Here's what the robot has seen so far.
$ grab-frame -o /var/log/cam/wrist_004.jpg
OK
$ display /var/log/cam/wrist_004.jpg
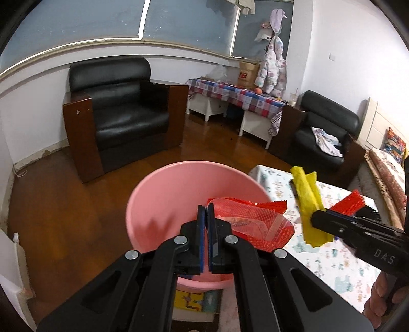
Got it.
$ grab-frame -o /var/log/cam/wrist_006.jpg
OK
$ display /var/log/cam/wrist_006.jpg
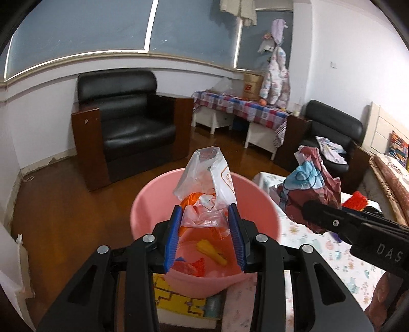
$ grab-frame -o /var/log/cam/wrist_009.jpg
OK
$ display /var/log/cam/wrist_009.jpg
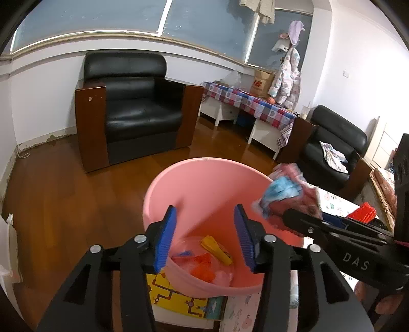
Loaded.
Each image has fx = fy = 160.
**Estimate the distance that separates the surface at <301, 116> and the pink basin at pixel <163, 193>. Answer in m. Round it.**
1.52

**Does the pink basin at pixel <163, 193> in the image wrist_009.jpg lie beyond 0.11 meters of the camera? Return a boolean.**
True

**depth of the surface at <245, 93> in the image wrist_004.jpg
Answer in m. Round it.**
1.48

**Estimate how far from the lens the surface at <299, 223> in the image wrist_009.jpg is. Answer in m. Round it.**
0.12

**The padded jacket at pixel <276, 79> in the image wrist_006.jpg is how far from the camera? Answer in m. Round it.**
1.45

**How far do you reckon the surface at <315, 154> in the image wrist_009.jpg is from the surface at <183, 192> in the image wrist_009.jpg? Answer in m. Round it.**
1.37

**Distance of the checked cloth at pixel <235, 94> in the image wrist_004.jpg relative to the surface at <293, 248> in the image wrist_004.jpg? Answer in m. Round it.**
1.65

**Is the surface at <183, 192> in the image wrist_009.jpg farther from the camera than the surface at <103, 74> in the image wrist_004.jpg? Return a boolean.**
False

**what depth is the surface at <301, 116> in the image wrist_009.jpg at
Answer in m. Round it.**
1.25

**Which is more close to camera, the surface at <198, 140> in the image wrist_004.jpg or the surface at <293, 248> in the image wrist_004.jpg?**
surface at <293, 248> in the image wrist_004.jpg

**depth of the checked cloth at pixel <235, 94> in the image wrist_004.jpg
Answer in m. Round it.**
1.55

